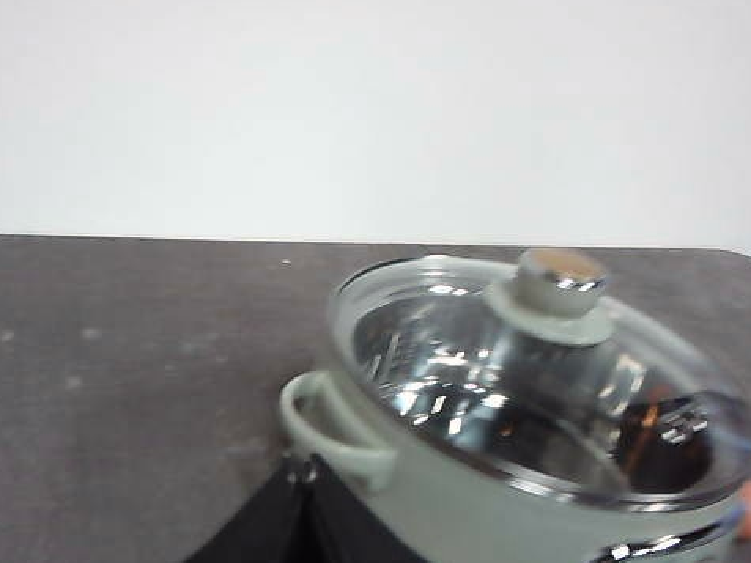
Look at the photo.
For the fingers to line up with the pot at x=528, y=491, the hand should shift ten centimetres right.
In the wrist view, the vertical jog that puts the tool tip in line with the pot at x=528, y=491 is ten centimetres down.
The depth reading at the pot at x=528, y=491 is thirty-one centimetres.
